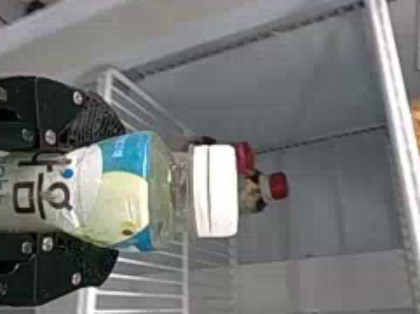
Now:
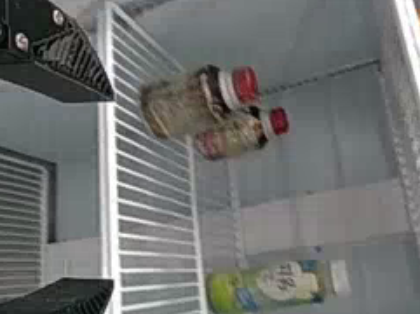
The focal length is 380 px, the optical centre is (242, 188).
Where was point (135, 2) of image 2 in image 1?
[136, 69]
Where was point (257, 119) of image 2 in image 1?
[255, 184]
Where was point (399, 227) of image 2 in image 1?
[399, 302]
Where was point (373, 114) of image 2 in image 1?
[379, 178]
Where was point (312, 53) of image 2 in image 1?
[317, 116]
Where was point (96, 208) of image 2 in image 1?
hidden
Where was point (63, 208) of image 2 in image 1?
hidden
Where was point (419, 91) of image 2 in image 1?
[409, 201]
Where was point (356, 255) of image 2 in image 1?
out of view
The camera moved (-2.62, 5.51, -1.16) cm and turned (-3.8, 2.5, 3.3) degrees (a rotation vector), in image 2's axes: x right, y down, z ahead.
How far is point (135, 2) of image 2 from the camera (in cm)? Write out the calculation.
Match in image 1: (136, 69)
Lens distortion: small
Without the rotation = (136, 69) rotated by (3.8, -2.5, -3.3) degrees = (107, 46)
Disparity in y = 46 - 2 = 44 px
Pixels from centre = 46 - 188 = -142 px
Depth = (focal length * move down - pixels from centre * move ahead) / disparity = (380 * 5.51 - (-142) * (-1.16)) / 44 = (2093.8 - 164.72) / 44 = 1929.08 / 44 = 43.8 cm
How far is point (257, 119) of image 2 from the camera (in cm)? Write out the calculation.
Match in image 1: (255, 184)
Lens distortion: small
Without the rotation = (255, 184) rotated by (3.8, -2.5, -3.3) degrees = (237, 158)
Disparity in y = 158 - 119 = 39 px
Pixels from centre = 158 - 188 = -30 px
Depth = (focal length * move down - pixels from centre * move ahead) / disparity = (380 * 5.51 - (-30) * (-1.16)) / 39 = (2093.8 - 34.8) / 39 = 2059 / 39 = 52.8 cm
